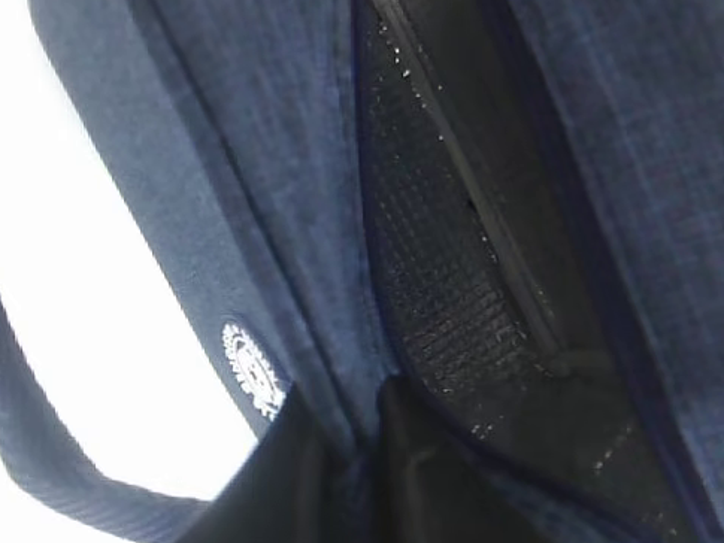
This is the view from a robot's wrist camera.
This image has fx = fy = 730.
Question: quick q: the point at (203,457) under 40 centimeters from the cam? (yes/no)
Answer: yes

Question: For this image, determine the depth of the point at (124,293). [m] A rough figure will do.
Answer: about 0.29 meters

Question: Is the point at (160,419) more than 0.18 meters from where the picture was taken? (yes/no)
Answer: yes

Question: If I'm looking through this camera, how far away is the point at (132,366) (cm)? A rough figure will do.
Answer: about 29 centimeters

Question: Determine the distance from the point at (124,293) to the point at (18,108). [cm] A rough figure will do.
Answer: about 8 centimeters

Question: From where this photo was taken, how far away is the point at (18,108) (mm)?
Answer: about 278 millimeters

